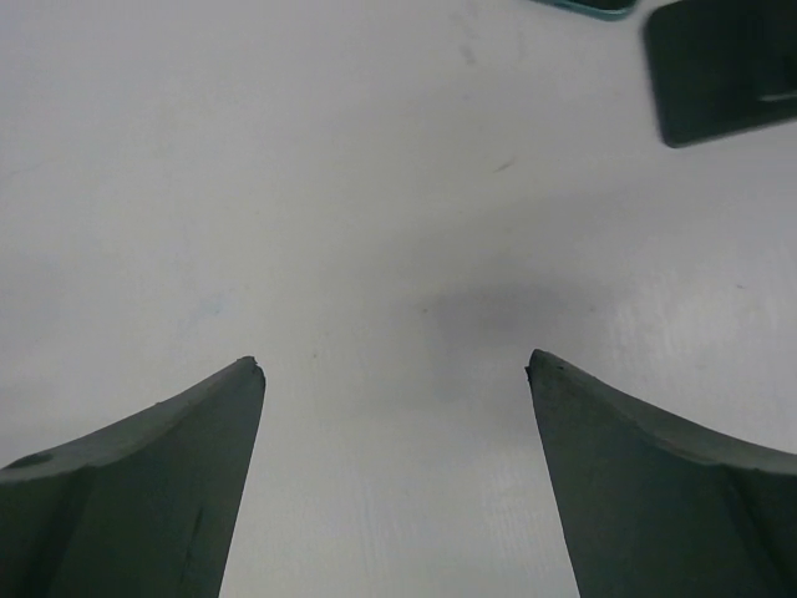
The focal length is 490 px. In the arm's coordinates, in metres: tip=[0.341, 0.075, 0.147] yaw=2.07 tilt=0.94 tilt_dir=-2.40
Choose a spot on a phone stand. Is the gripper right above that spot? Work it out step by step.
Phone stand: at (720, 55)
Spot straight below the gripper: (471, 339)
Gap right in the picture ≈ 0.123 m
Gap up in the picture ≈ 0.139 m
Picture right, in the arm's axes = (cos(yaw), sin(yaw)) = (cos(2.07), sin(2.07)) = (-0.479, 0.878)
Picture up, in the arm's axes = (-sin(yaw), cos(yaw)) = (-0.878, -0.479)
Move = gap right × picture right + gap up × picture up = 0.123 × (-0.479, 0.878) + 0.139 × (-0.878, -0.479) = (-0.181, 0.041) m
New position = tip + move = (0.341, 0.075) + (-0.181, 0.041) = (0.160, 0.116) m
Length of the move = √((-0.181)² + 0.041²) = 0.186 m
Lined up (within 0.02 m)? 0.186 ≥ 0.02, so no
